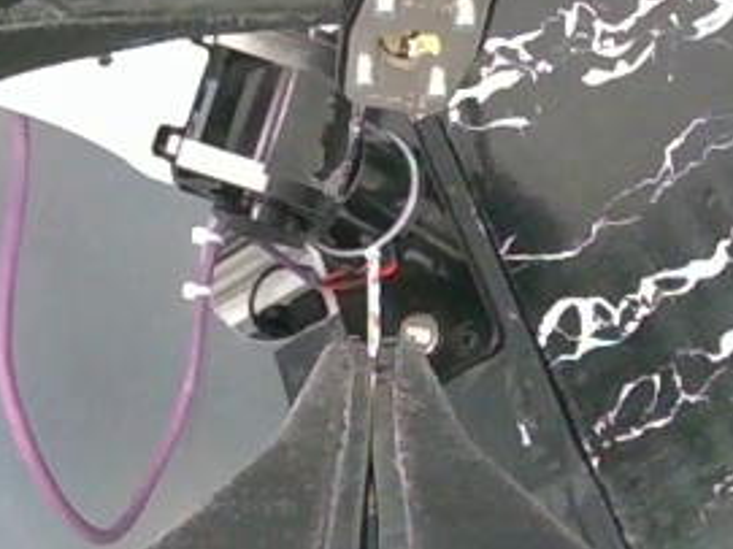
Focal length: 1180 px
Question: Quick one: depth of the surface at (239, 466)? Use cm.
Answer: The depth is 58 centimeters.

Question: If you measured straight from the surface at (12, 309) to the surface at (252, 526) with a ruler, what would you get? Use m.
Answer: I get 0.63 meters.

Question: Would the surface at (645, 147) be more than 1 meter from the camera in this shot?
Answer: no

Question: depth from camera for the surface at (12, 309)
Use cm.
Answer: 69 centimeters or so.

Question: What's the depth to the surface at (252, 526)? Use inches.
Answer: The surface at (252, 526) sits about 3 inches away.

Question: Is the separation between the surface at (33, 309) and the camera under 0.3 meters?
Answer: no

